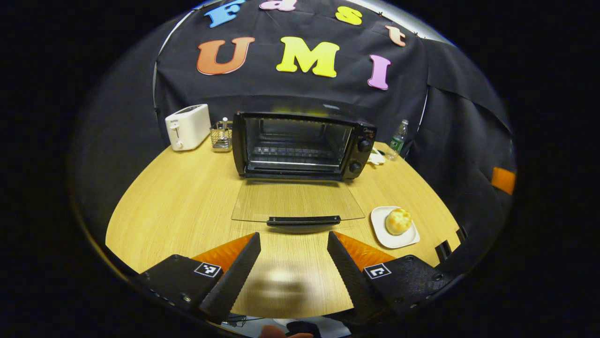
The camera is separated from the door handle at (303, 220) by 24.1 cm.
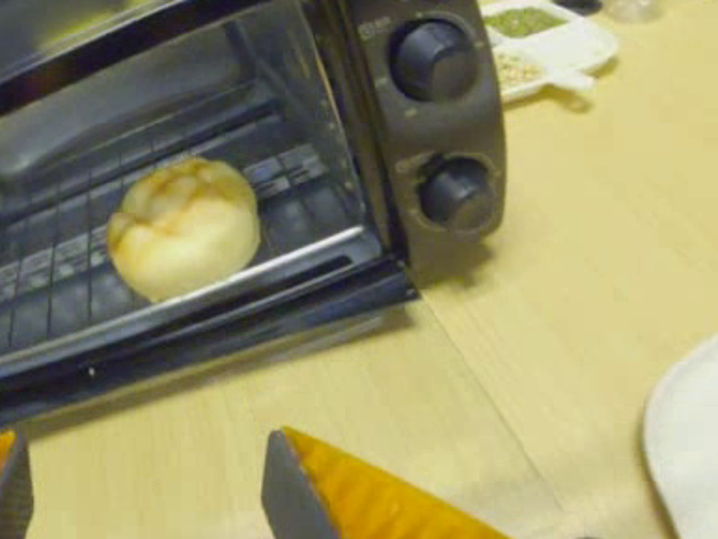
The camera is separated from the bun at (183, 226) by 31.4 cm.
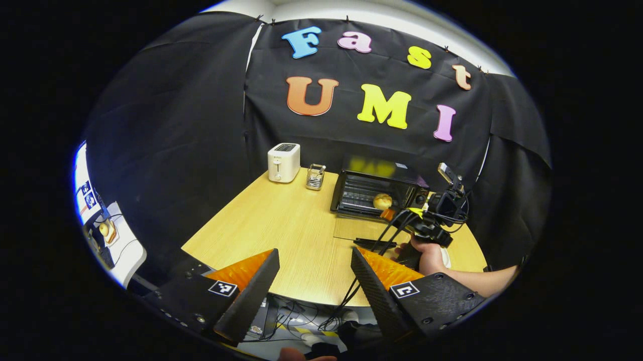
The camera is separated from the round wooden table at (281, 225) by 46.9 cm.
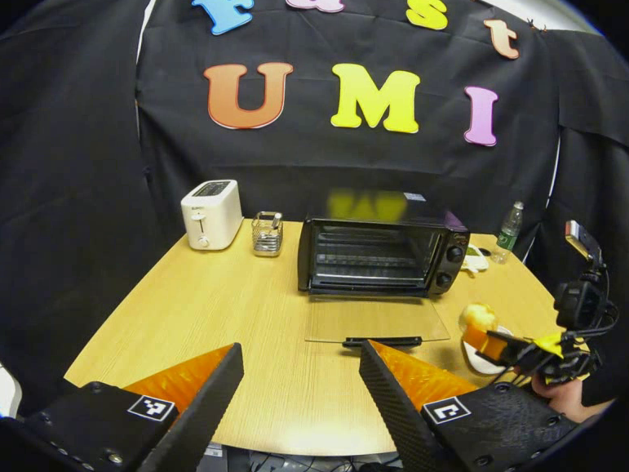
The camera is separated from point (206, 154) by 79.9 cm.
